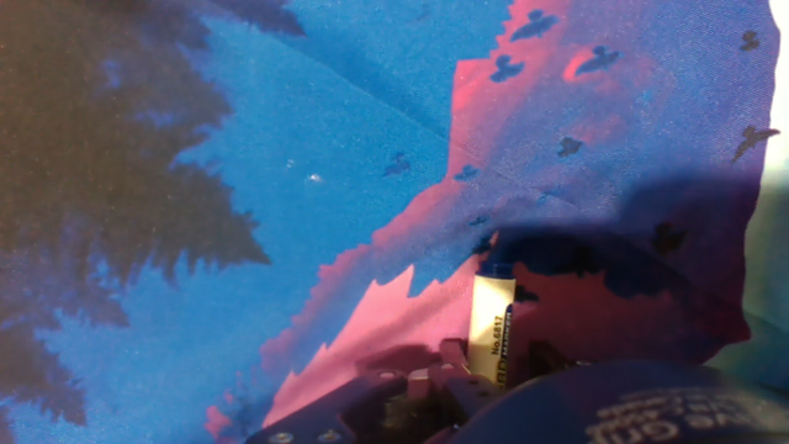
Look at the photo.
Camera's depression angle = 89°
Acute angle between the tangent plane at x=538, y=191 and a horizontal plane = 0°
